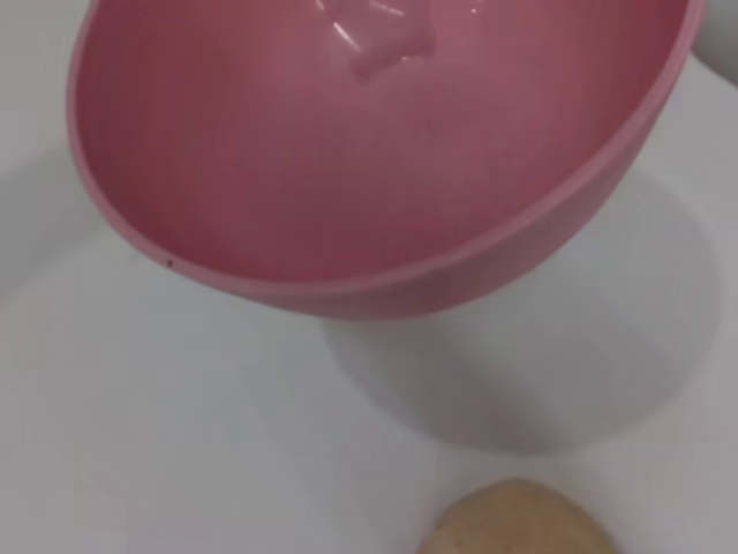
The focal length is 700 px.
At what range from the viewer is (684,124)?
335mm

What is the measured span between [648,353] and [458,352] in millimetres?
72

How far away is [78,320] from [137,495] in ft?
0.27

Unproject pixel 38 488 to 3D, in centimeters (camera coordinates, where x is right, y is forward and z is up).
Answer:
(-12.0, 25.0, -7.4)

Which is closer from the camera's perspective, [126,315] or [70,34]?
[126,315]

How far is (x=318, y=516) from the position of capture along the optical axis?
240 mm

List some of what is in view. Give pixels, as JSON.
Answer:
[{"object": "pink bowl", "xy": [381, 151]}, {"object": "egg yolk pastry", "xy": [519, 526]}]

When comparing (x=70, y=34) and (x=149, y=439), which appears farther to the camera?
(x=70, y=34)

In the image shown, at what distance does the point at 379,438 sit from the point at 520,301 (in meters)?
0.08

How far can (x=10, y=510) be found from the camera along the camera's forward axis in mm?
245

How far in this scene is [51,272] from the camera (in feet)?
0.99

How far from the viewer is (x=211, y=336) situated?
0.923 feet

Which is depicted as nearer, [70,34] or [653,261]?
[653,261]

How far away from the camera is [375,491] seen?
0.799ft

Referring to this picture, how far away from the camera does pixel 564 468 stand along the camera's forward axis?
24.5 centimetres

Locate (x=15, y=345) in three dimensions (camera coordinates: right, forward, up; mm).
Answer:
(-145, 283, -27)

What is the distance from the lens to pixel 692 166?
0.32m

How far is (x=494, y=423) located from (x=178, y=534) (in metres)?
0.12
